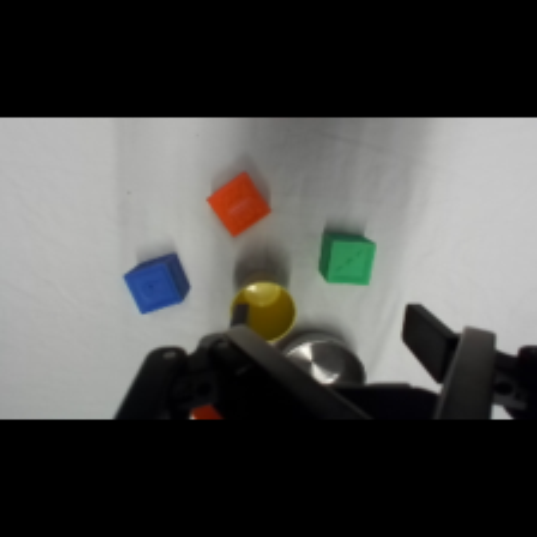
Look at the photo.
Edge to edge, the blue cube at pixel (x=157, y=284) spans 7 centimetres.
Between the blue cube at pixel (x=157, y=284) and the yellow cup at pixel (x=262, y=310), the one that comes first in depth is the blue cube.
